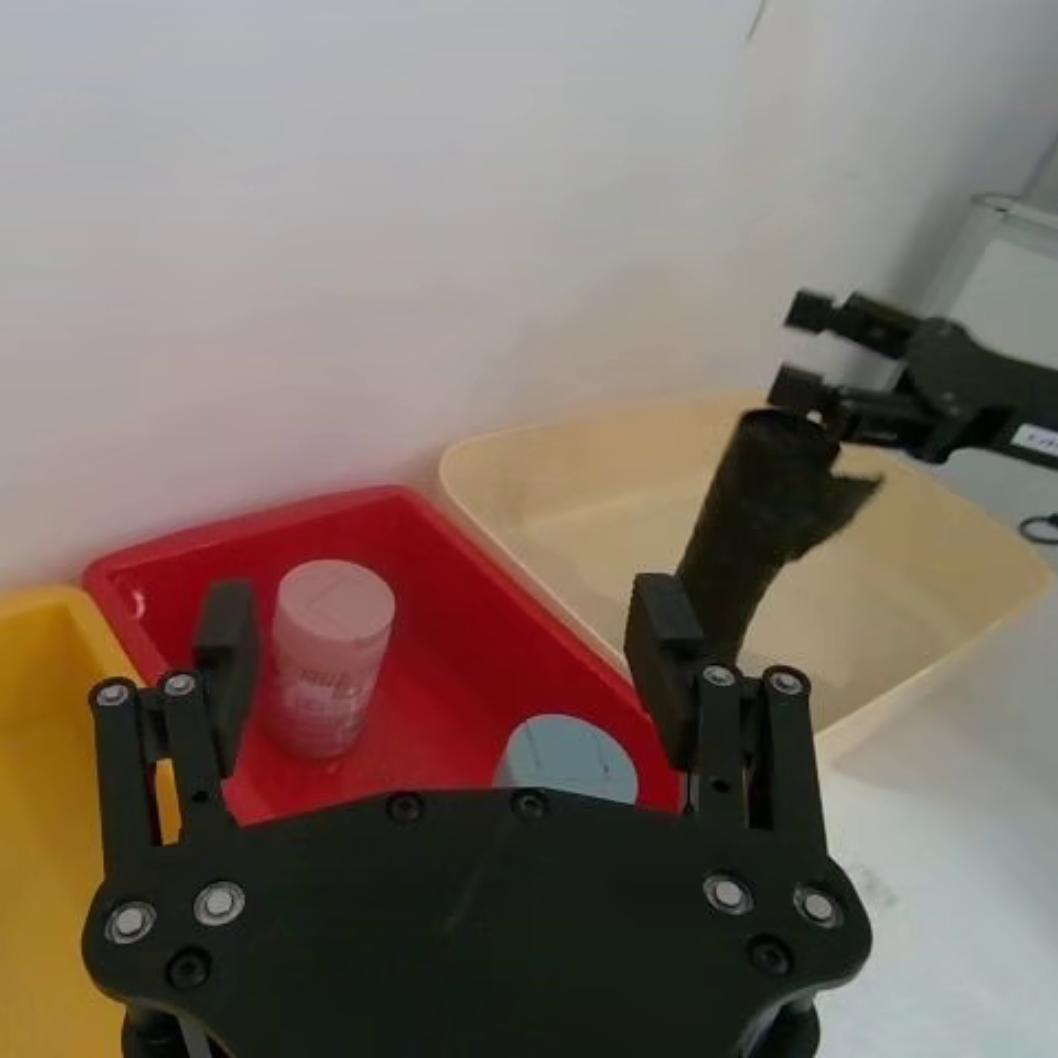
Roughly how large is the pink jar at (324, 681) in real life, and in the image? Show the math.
Real size ≈ 9.3 cm
Edge pixels: (314, 757), (342, 561)
Size in the image = √((342 − 314)² + (757 − 561)²) = 198 px
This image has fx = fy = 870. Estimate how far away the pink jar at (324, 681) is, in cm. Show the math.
Depth = focal length × real size / size in the image = 870 × 9.3 / 198 = 40.9 cm
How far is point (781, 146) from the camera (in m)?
0.599
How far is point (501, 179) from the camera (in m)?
0.428
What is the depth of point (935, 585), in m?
0.651
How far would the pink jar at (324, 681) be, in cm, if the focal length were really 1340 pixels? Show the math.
Depth = focal length × real size / size in the image = 1340 × 9.3 / 198 = 62.9 cm
